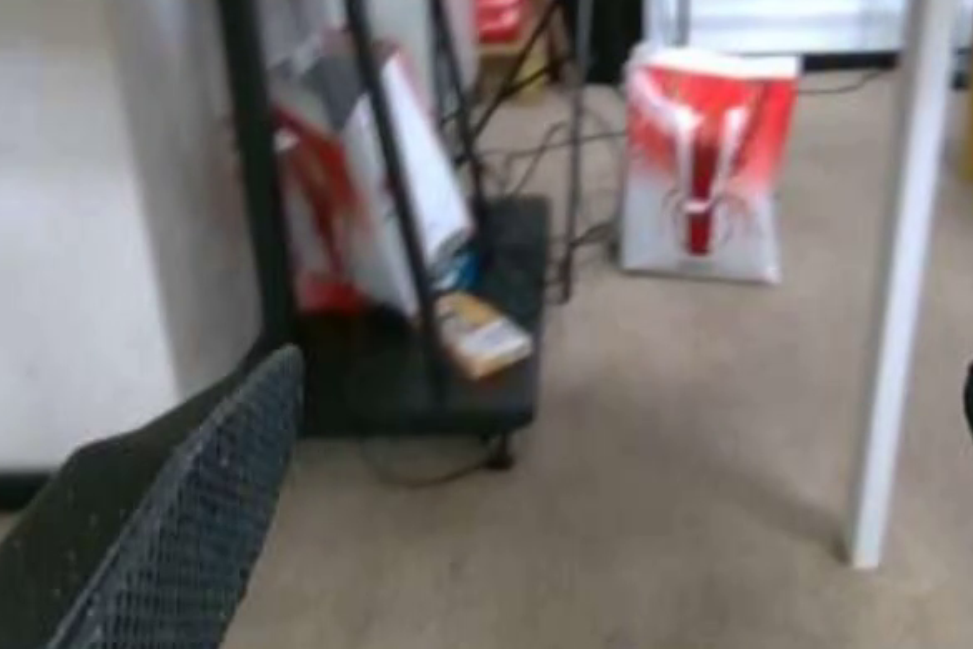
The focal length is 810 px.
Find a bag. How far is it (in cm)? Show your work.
Position in the image: (711, 113)
Edges: (628, 157), (777, 170)
Apparent span = √((777 − 628)² + (170 − 157)²) = 150 px
True span ≈ 26.2 cm
Distance = focal length × true span / apparent span = 810 × 26.2 / 150 = 141.5 cm
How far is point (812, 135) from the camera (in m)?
2.230
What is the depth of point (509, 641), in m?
0.830
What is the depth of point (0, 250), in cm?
90.1
